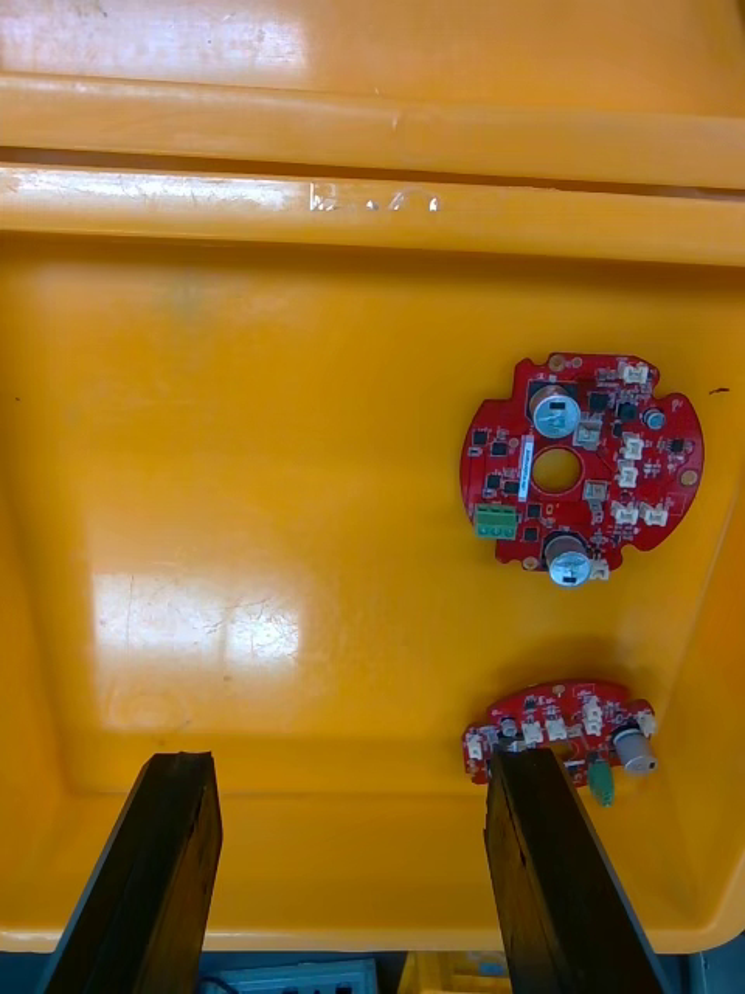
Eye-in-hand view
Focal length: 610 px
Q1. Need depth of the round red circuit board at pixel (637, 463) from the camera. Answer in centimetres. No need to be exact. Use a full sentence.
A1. The round red circuit board at pixel (637, 463) lies at roughly 23 centimeters from the camera.

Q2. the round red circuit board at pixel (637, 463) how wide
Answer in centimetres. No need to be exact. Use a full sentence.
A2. The span of the round red circuit board at pixel (637, 463) from edge to edge is 9 centimeters.

